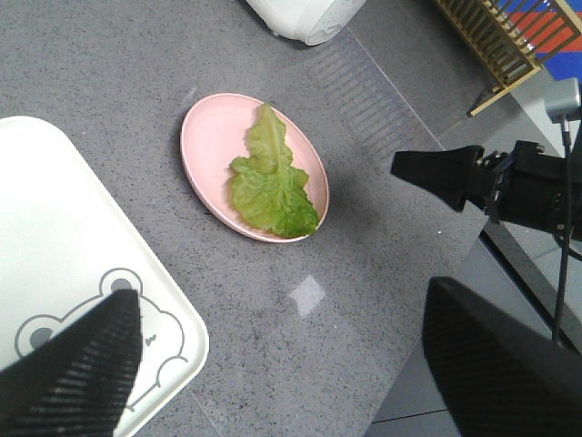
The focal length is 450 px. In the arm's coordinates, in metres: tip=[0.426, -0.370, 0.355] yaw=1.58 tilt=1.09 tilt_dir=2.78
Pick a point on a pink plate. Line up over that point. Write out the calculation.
Pink plate: pixel (216, 123)
Spot straight below the gripper: (38, 430)
Offset right in the image ≈ 0.101 m
Offset up in the image ≈ 0.331 m
Image right, in the arm's axes = (cos(yaw), sin(yaw)) = (cos(1.58), sin(1.58)) = (-0.009, 1.000)
Image up, in the arm's axes = (-sin(yaw), cos(yaw)) = (-1.000, -0.009)
Move = offset right · image right + offset up · image up = 0.101 · (-0.009, 1.000) + 0.331 · (-1.000, -0.009) = (-0.332, 0.098) m
New position = tip + move = (0.426, -0.370) + (-0.332, 0.098) = (0.094, -0.272) m
Distance to move = √((-0.332)² + 0.098²) = 0.346 m
Already lined up (within 0.02 m)? 0.346 ≥ 0.02, so no
